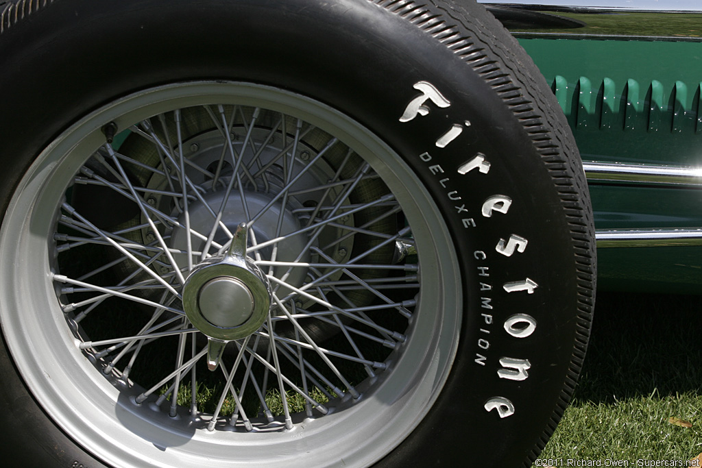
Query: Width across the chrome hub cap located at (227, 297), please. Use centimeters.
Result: 9.1 cm
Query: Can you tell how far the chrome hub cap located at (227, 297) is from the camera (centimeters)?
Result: 98.1 cm
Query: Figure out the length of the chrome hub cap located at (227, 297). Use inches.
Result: 6.1 in
